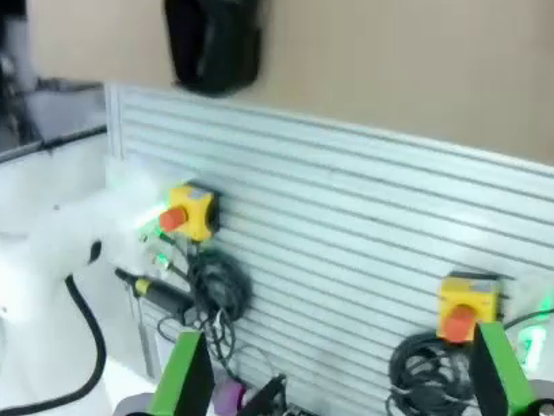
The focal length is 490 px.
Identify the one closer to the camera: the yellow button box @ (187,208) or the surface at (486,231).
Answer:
surface at (486,231)
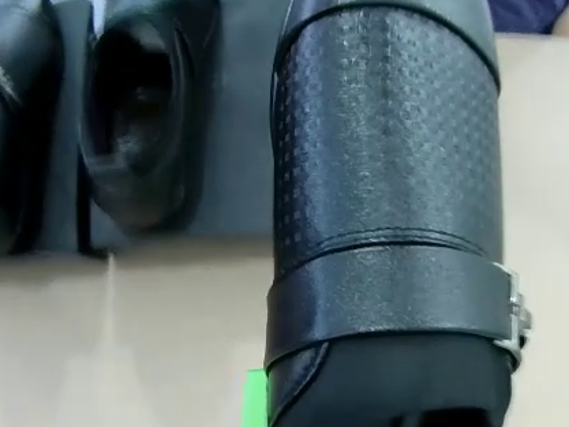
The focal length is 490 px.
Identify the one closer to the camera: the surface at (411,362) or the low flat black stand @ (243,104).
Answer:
surface at (411,362)
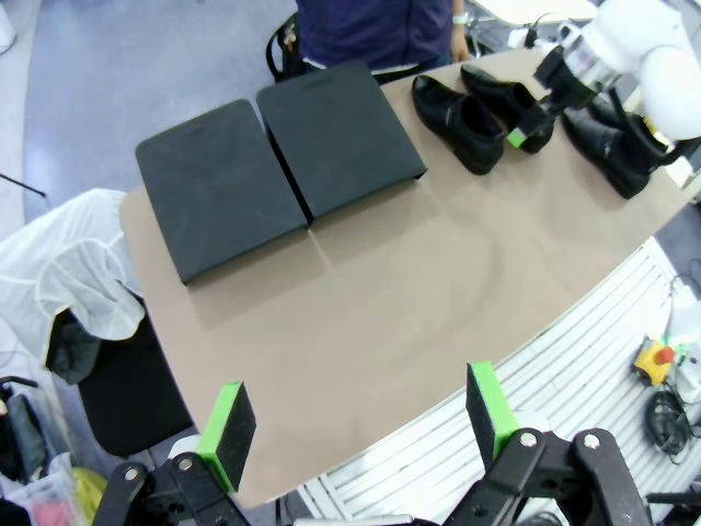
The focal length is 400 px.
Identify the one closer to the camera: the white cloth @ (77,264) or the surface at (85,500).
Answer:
white cloth @ (77,264)
